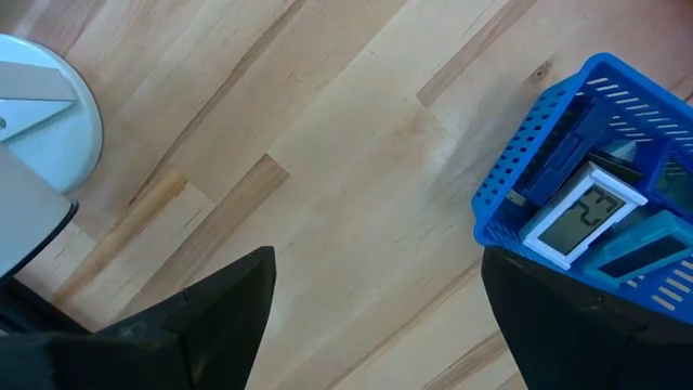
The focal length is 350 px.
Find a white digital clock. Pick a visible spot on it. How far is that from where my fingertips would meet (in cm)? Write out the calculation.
Where the fingertips would meet: at (382, 260), depth: about 11.0 cm
White digital clock: at (596, 199), depth: about 20.6 cm
Forward = object depth - fingertip depth = 20.6 - 11.0 = 9.6 cm
Right of the fingertips: about 13.6 cm
Down from the fingertips: about -1.8 cm
Total distance = sqrt(forward^2 + right^2 + down^2) = sqrt(9.6^2 + 13.6^2 + (-1.8)^2) = 16.7 cm
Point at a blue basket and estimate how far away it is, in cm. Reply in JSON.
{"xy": [653, 117], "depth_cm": 19.3}
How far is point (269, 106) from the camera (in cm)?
23.2
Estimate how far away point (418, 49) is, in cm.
22.3
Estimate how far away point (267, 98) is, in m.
0.23
